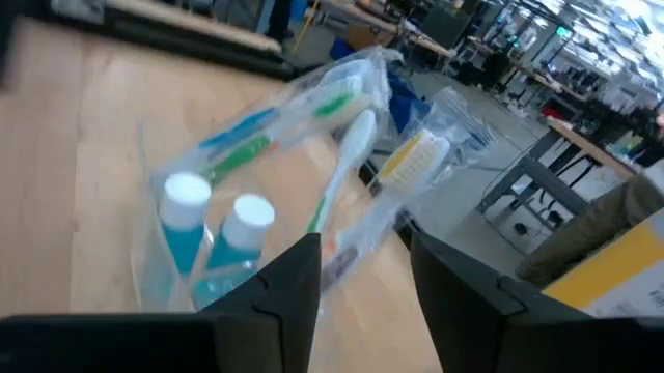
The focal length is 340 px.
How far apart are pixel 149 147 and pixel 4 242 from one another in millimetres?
136

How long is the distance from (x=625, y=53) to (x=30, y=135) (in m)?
5.79

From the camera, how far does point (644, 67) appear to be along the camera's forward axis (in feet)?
13.30

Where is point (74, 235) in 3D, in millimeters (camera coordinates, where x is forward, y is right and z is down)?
(219, -172, 32)

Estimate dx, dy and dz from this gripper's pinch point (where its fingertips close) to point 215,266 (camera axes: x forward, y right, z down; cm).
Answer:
(8.0, -7.8, 2.6)

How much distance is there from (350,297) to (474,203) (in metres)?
2.68

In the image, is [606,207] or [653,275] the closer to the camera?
[653,275]

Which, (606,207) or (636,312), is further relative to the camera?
(606,207)

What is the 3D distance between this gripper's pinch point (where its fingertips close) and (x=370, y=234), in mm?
52

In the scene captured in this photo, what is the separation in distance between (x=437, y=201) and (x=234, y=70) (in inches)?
85.11

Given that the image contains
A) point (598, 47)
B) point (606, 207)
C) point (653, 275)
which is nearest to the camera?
point (653, 275)

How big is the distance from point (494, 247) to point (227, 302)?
2.56 m

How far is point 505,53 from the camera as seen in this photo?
4.98 m

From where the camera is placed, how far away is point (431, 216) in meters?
2.25

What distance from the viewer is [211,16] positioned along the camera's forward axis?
190.1cm

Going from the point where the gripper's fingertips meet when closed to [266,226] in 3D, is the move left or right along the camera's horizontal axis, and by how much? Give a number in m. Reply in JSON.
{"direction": "left", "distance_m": 0.045}

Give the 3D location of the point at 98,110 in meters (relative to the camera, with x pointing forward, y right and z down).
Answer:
(0.316, -0.225, -0.075)

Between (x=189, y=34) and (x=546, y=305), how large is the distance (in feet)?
1.82

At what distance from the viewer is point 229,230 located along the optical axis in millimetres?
173

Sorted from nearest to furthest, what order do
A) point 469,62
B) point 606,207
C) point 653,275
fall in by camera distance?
1. point 653,275
2. point 606,207
3. point 469,62

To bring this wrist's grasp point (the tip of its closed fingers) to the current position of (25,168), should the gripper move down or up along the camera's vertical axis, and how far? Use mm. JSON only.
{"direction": "up", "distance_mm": 33}

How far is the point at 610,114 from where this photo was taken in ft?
7.60

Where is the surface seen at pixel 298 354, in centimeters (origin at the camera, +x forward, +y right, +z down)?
(7.2, -0.8, 3.6)

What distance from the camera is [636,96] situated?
4117 millimetres

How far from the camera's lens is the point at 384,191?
155 mm

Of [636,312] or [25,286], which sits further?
[25,286]

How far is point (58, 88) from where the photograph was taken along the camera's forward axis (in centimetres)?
31.3
